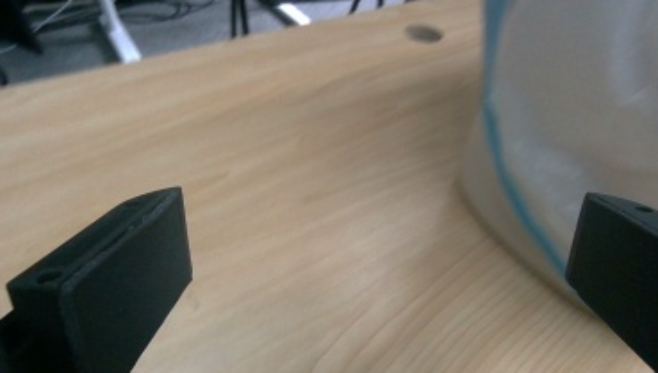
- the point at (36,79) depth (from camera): 1.433 metres
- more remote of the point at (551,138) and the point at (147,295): The point at (551,138)
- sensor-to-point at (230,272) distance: 0.242 metres
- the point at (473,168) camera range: 0.287 metres
